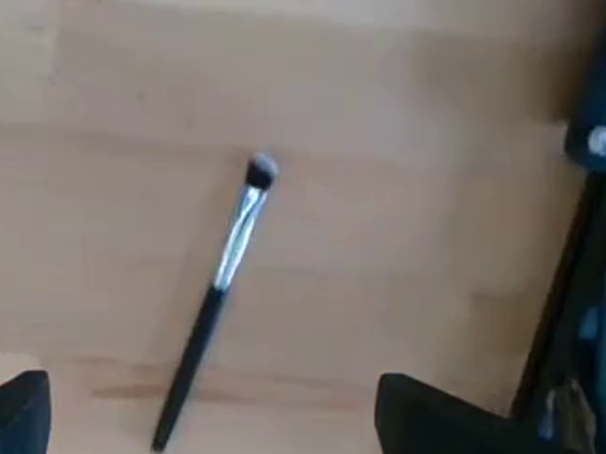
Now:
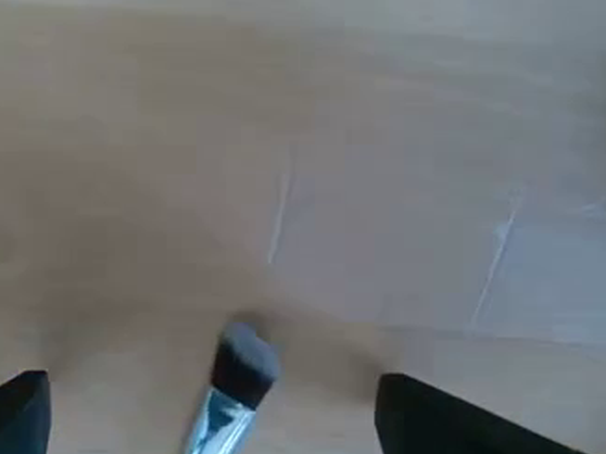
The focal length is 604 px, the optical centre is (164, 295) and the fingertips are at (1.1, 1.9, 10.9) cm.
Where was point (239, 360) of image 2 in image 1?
[258, 170]
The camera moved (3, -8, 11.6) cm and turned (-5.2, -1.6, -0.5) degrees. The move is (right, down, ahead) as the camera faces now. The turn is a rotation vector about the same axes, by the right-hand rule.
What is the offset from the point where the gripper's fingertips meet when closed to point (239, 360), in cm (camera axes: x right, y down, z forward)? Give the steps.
In image 1: (258, 170)
Lens distortion: small
With the camera's turn undone = (258, 170) rotated by (5.2, 1.6, 0.5) degrees = (279, 112)
Shift in y = 112 - 360 = -248 px
Pixels from centre = 112 - 295 = -183 px
Depth = (focal length × move down - pixels from centre × move ahead) / shift = (604 × (-8) - (-183) × 11.6) / (-248) = (-4832 - (-2122.8)) / (-248) = -2709.2 / (-248) = 10.9 cm
Right of the camera = (x - centre x) × depth / focal length = (239 - 164) × 10.9 / 604 = 1.4 cm
Down from the camera = (y - centre y) × depth / focal length = (360 - 295) × 10.9 / 604 = 1.2 cm
Offset = (right, down, depth) - fingertips = (1.4, 1.2, 10.9) - (1.1, 1.9, 10.9) = (0.3, -0.7, 0.0) cm
Would closing now pinch that exact spot? yes
